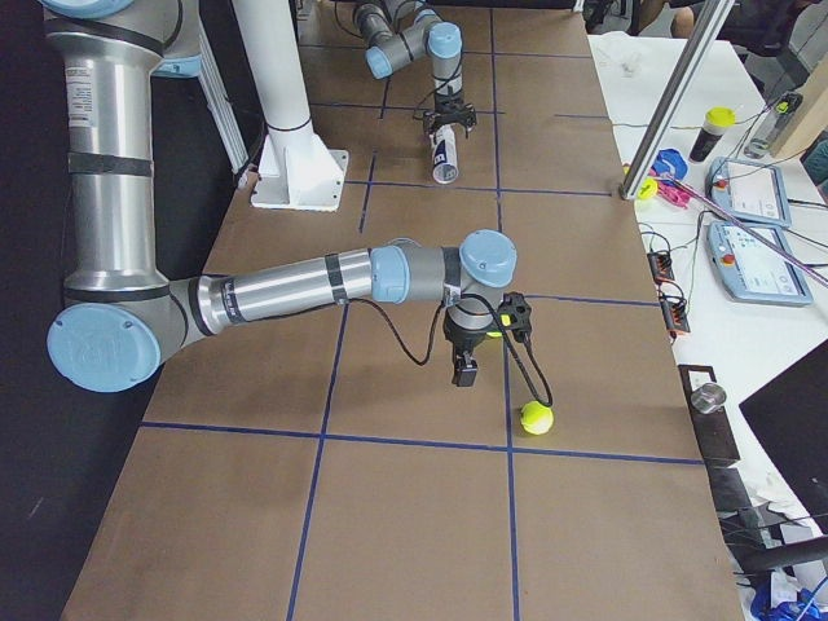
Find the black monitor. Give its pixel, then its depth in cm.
(789, 412), 88.1 cm
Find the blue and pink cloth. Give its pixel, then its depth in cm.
(672, 162), 167.7 cm
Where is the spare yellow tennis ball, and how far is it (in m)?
(647, 188), 1.551 m
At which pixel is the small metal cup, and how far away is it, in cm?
(707, 399), 107.4 cm
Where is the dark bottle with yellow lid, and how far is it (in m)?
(717, 119), 1.560 m
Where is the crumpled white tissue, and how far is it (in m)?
(622, 54), 2.103 m
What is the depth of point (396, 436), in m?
1.021
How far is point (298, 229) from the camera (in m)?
1.364
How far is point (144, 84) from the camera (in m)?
0.561
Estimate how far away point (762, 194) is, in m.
1.839
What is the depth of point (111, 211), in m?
0.560
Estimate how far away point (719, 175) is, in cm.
161.3
